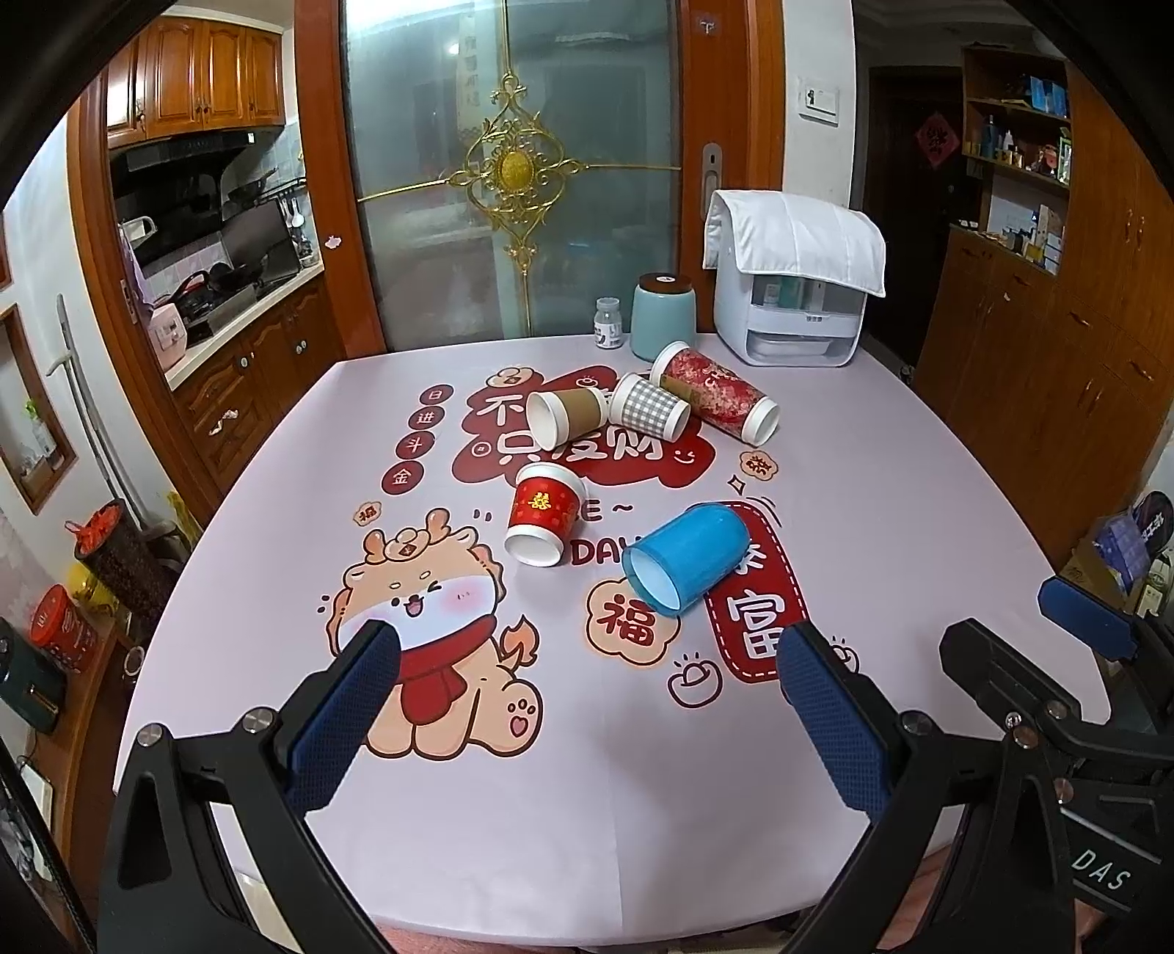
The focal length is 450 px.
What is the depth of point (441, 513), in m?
0.489
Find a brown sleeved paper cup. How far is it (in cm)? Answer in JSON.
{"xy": [566, 417], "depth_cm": 53.2}
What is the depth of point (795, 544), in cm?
43.8
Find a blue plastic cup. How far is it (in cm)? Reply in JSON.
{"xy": [687, 556], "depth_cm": 35.9}
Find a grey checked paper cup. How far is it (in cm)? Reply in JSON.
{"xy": [650, 406], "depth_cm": 54.2}
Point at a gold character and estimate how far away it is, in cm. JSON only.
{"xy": [541, 502], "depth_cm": 41.0}
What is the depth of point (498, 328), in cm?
88.2
